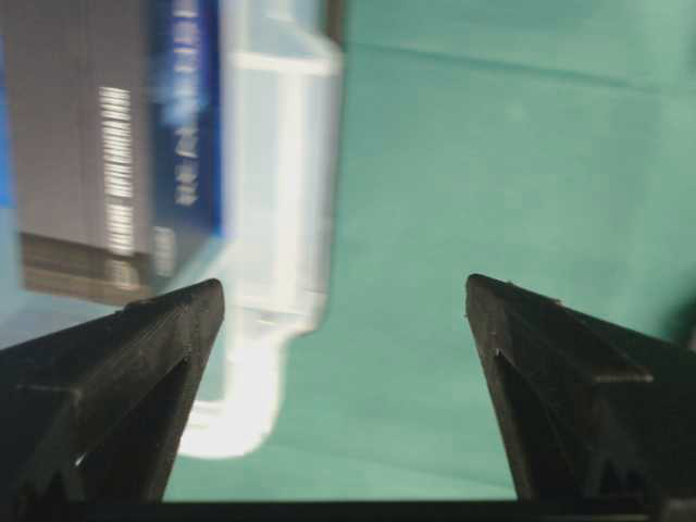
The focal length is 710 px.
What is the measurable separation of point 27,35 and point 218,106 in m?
0.083

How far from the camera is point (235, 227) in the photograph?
0.201m

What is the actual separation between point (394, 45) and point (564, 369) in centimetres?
25.8

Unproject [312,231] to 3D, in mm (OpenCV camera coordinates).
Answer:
(-9, -11, 209)

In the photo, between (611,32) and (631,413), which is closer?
(631,413)

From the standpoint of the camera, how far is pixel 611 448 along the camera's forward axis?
0.089 meters

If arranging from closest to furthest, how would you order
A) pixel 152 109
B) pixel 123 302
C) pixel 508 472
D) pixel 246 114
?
pixel 246 114, pixel 152 109, pixel 123 302, pixel 508 472

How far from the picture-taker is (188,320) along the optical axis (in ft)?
0.442

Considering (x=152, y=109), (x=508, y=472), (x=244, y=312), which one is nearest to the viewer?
(x=244, y=312)

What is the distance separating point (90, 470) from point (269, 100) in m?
0.107

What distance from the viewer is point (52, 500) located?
0.282ft

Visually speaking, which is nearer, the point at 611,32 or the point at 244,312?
the point at 244,312

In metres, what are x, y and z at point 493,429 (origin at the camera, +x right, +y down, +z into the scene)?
(0.087, 0.093, 0.412)

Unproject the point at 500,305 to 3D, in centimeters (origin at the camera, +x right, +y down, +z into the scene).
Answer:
(3.0, 0.7, 13.6)

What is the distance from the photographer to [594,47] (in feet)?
1.063

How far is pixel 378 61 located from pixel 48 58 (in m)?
0.157

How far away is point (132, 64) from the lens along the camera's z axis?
0.235 meters

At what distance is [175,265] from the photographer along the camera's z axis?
28.4 cm

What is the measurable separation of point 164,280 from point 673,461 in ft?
0.746

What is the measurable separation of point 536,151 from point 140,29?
0.653 ft

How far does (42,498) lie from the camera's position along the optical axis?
83mm

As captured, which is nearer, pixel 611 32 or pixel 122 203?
pixel 122 203

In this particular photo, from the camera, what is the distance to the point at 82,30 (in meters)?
0.233
